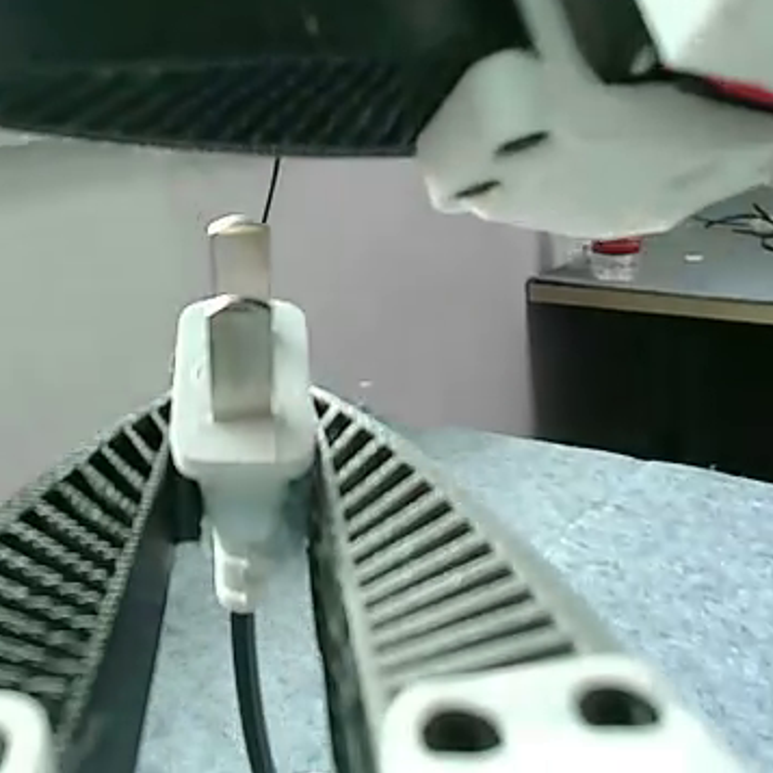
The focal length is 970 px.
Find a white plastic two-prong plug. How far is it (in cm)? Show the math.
Location: (243, 421)
Endpoints: (172, 414), (315, 414)
Size in the image = 315 - 172 = 143 px
Actual size ≈ 1.7 cm
Depth = focal length · actual size / size in the image = 970 · 1.7 / 143 = 11.5 cm
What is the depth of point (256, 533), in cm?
12.1
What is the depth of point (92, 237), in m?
0.649
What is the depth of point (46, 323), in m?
0.626
